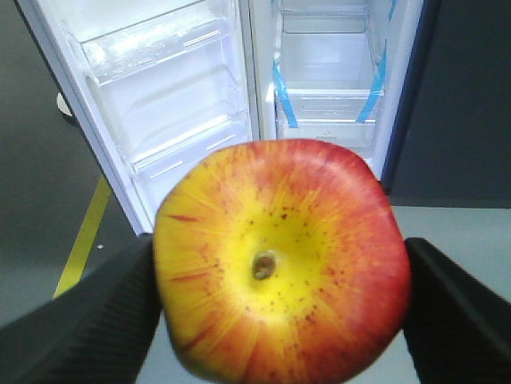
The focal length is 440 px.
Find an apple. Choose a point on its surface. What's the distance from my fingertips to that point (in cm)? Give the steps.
Where the fingertips would meet: at (284, 268), depth ≈ 12.0 cm
Apple: at (282, 260), depth ≈ 10.6 cm
Forward = object depth - fingertip depth = 10.6 - 12.0 = -1.4 cm
Right of the fingertips ≈ 0.0 cm
Down from the fingertips ≈ -0.5 cm
Straight-line distance = sqrt(forward^2 + right^2 + down^2) = sqrt((-1.4)^2 + 0.0^2 + (-0.5)^2) = 1.5 cm
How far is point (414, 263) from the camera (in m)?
0.106
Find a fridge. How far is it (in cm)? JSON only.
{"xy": [181, 58], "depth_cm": 84.6}
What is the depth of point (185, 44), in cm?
77.0
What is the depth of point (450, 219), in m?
1.320
